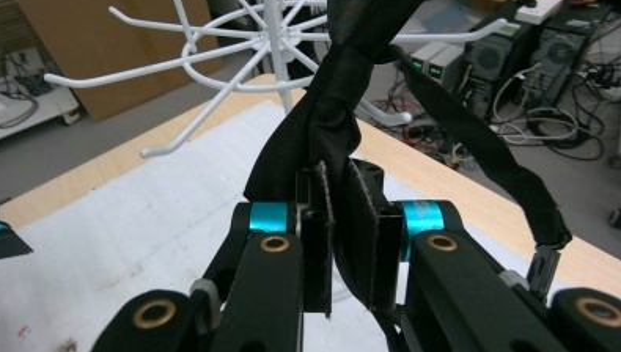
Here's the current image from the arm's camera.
Query: Next, the distance between the point at (464, 63) and the black fabric strap at (326, 126). Report lengths in cm. Number only.
Result: 148.7
Query: Please report how much more distance separates the camera from the point at (236, 58) than from the point at (469, 57). Report lengths in cm. Number only.
Result: 66.2
Query: I need to know which of the point at (85, 212) and the black fabric strap at (326, 126) is farther from the camera.
Result: point at (85, 212)
Query: Tell me which of the point at (596, 27) and the point at (44, 300) is more distant from the lens.
Result: point at (596, 27)
Query: What depth would a depth sensor at the camera report for the point at (464, 63)? Report lengths in cm. Number only.
Result: 137.9
